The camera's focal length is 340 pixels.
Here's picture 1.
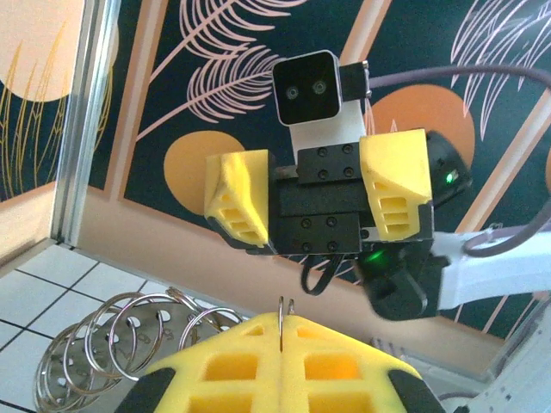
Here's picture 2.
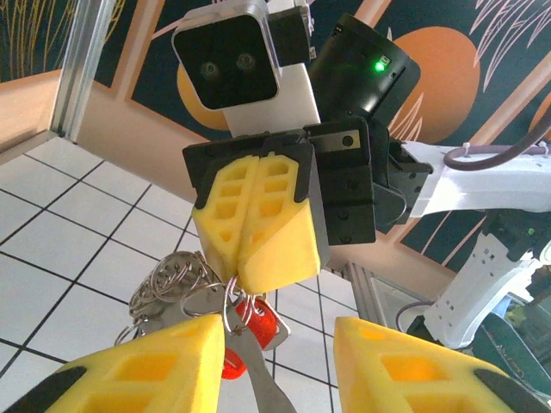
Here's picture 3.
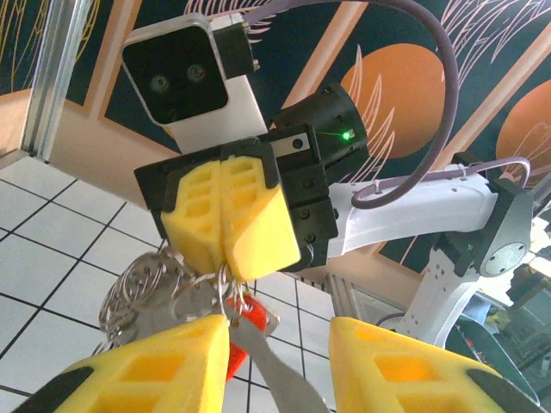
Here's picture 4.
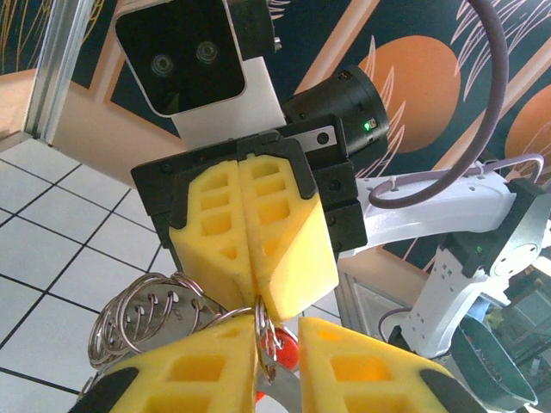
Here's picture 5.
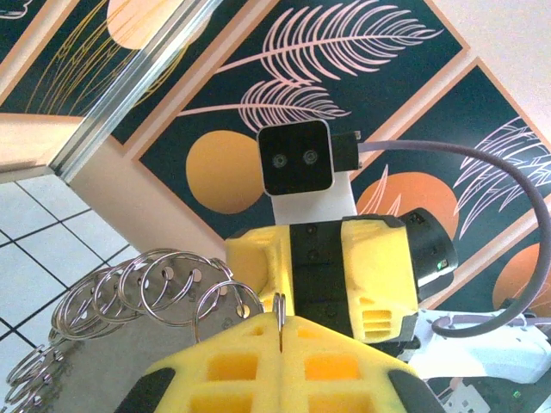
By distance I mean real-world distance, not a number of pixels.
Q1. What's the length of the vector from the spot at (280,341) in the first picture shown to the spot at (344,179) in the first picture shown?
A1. 14.9 cm

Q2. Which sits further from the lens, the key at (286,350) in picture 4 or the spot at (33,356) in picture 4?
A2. The spot at (33,356) in picture 4

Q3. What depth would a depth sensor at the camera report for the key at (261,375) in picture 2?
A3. 12.0 cm

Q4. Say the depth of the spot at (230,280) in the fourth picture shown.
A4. 9.4 cm

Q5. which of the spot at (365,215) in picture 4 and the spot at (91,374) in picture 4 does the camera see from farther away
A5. The spot at (91,374) in picture 4

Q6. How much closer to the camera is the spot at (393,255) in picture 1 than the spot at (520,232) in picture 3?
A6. 6.9 cm

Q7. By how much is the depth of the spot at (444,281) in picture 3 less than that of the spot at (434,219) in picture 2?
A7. 38.4 cm

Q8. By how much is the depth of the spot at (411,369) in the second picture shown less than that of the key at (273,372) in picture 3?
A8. 3.7 cm

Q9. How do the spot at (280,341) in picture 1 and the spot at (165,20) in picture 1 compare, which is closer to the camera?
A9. The spot at (280,341) in picture 1

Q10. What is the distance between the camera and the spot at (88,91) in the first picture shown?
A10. 61.1 cm

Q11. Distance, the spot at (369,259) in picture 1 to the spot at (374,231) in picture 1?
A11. 9.6 cm

